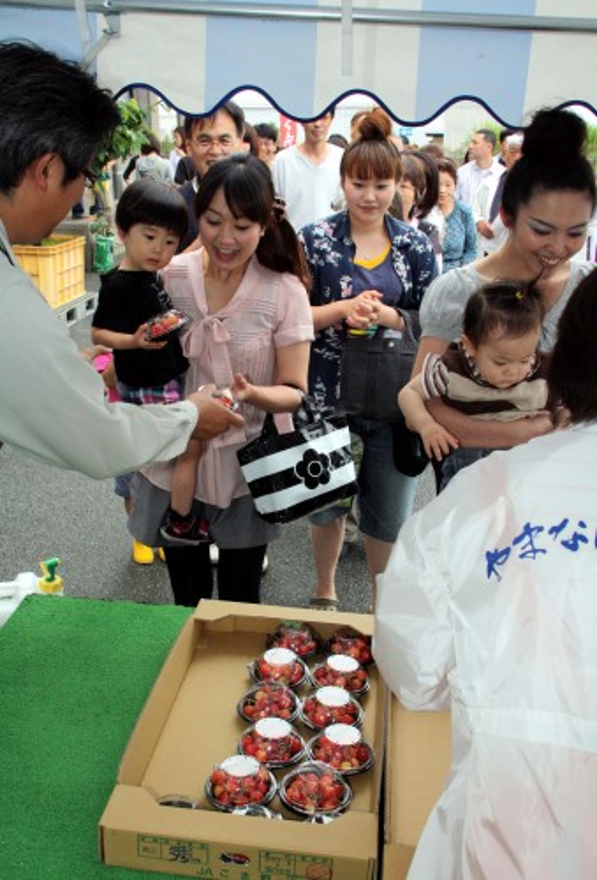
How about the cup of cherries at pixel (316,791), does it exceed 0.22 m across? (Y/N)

N

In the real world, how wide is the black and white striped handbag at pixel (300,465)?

About 0.28 m across.

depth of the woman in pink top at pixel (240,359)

Maybe 3.00 m.

